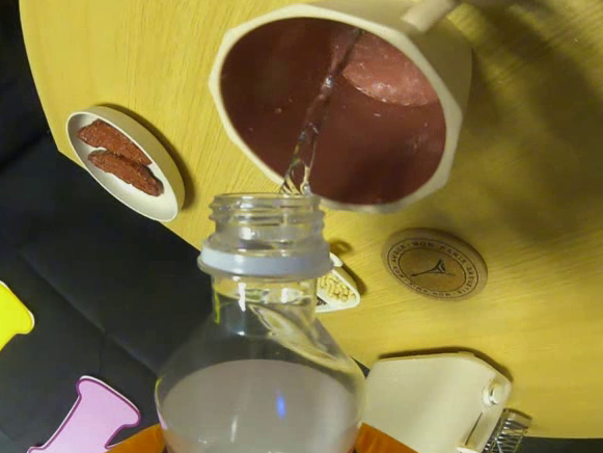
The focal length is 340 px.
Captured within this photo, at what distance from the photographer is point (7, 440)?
14.21 inches

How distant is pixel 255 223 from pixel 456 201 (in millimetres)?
197

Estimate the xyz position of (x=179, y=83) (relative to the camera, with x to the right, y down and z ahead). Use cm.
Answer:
(-10.4, -15.3, 27.0)

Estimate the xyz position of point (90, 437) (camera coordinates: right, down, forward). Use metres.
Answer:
(-0.400, 0.448, 0.432)

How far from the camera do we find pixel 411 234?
28.2 cm

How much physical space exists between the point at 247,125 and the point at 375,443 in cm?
14.9

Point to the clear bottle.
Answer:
[261,383]

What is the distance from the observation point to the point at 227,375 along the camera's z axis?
7.4cm

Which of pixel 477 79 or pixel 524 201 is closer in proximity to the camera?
pixel 477 79

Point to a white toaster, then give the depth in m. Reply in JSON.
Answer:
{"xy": [438, 409], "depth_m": 0.295}

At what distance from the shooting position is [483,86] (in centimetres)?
15.3

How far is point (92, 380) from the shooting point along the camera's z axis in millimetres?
495

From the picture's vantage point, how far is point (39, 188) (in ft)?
2.19

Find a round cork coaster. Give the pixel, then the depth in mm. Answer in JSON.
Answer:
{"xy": [433, 264], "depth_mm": 291}

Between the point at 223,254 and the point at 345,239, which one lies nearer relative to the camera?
the point at 223,254

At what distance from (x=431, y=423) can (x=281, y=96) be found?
1.180 feet

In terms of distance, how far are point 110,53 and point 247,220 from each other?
0.33 metres

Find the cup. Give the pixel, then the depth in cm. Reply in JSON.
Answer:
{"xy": [341, 91], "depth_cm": 17.9}

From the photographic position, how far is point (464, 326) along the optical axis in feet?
1.15

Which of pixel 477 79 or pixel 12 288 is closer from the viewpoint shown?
pixel 477 79

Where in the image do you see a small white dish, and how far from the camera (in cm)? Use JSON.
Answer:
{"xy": [125, 163], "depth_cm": 39.7}

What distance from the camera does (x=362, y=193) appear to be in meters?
0.13
